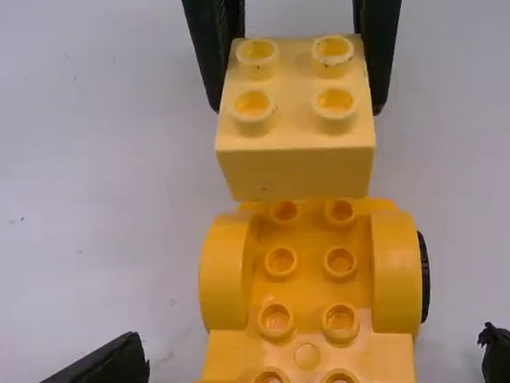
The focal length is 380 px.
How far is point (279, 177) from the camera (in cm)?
8.0
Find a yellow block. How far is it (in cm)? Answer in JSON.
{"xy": [297, 132], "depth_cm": 7.5}
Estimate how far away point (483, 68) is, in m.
0.18
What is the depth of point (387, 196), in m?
0.14
